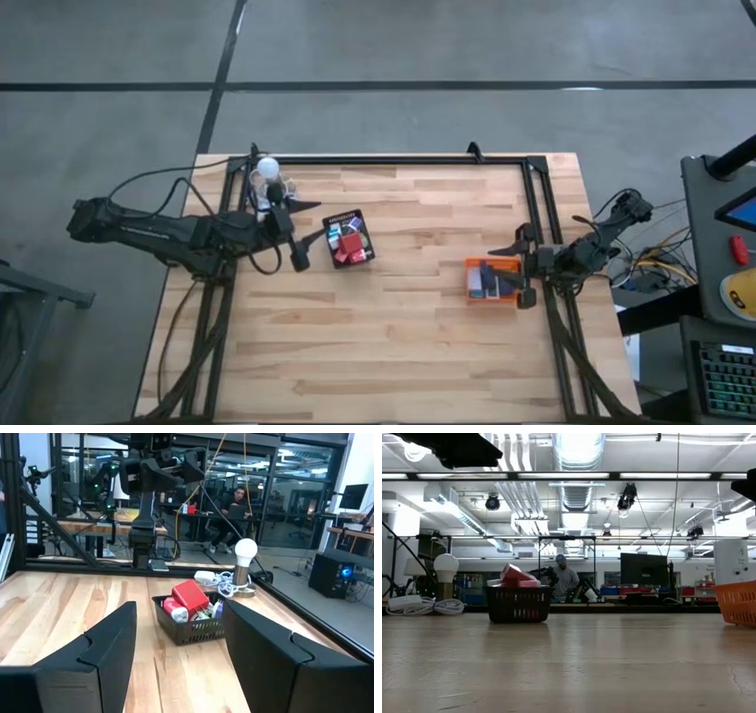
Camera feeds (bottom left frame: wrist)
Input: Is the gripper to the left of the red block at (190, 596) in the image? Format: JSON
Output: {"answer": true}
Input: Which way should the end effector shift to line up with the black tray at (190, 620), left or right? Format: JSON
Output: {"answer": "right"}
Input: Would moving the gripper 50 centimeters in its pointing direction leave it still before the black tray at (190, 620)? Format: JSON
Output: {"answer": false}
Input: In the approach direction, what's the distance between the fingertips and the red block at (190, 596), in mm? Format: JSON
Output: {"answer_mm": 314}
